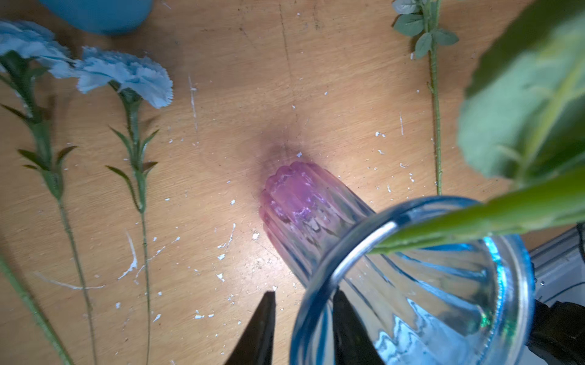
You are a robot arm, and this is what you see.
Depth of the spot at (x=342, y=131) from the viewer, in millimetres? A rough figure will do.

283 millimetres

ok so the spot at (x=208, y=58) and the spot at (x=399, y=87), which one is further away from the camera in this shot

The spot at (x=399, y=87)

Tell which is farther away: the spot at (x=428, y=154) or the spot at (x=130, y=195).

The spot at (x=428, y=154)

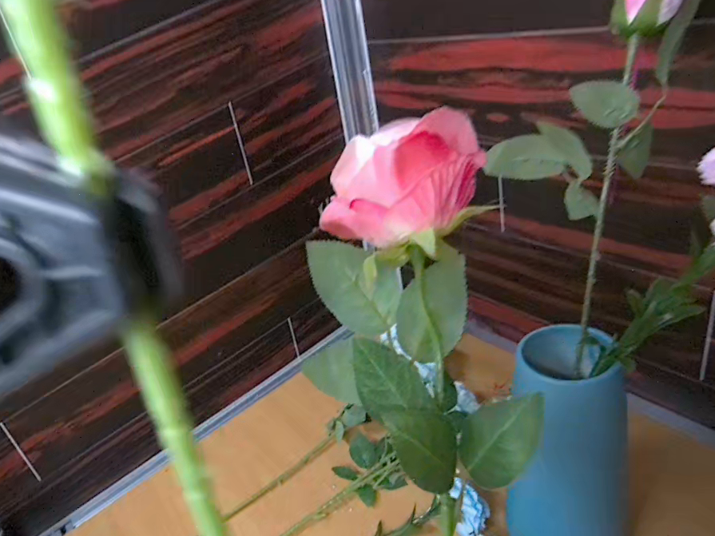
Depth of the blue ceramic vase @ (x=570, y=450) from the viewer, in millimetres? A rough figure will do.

483 millimetres

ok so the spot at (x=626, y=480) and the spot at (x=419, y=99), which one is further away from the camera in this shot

The spot at (x=419, y=99)

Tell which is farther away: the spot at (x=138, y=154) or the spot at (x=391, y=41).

The spot at (x=391, y=41)

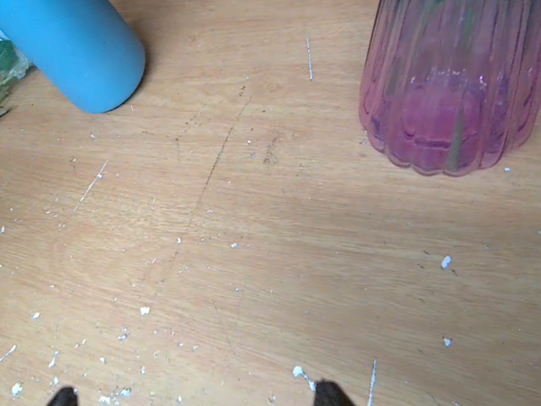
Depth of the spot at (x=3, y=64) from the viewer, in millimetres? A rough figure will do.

418 millimetres

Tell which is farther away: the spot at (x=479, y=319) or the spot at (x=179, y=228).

The spot at (x=179, y=228)

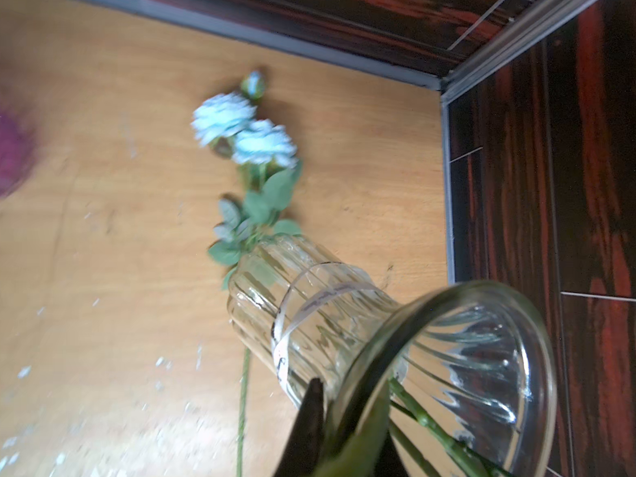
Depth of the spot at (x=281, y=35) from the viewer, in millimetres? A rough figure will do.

403 millimetres

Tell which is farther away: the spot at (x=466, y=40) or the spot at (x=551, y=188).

The spot at (x=466, y=40)

